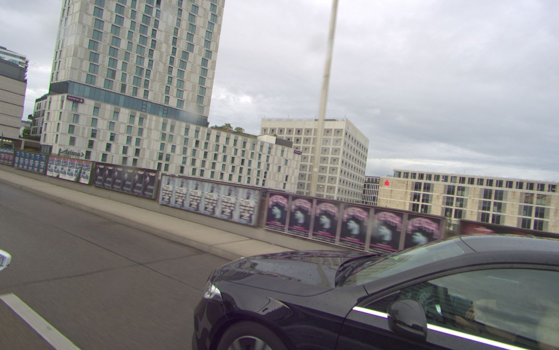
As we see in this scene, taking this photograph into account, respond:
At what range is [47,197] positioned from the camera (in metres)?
9.58

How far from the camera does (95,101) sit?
77.3m

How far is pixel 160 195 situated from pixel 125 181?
196cm

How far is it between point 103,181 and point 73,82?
8328cm

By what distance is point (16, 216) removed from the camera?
21.2ft

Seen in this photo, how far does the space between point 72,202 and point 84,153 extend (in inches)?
3232

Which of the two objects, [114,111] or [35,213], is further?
[114,111]

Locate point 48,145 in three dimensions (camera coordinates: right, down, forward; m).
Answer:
(-62.06, -9.69, 76.89)

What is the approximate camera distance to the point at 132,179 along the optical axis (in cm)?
968

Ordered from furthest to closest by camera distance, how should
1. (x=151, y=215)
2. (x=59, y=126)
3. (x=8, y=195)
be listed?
(x=59, y=126)
(x=8, y=195)
(x=151, y=215)

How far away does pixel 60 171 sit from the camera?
40.7ft

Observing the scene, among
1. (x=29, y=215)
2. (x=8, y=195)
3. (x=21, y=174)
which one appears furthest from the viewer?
(x=21, y=174)

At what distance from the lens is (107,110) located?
258 feet

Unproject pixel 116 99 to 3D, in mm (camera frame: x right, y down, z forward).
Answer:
(-45693, -22123, 79650)

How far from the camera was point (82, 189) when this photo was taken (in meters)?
11.4

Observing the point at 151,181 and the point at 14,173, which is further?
the point at 14,173

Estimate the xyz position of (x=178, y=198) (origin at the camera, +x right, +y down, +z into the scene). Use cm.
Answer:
(-302, 45, 847)

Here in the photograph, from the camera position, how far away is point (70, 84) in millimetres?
74394

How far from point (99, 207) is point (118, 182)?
70.0 inches

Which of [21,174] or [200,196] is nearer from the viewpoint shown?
[200,196]

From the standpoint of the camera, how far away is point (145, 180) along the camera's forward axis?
939 centimetres

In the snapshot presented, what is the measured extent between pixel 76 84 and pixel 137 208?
3372 inches

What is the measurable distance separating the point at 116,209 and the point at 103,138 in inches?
3282
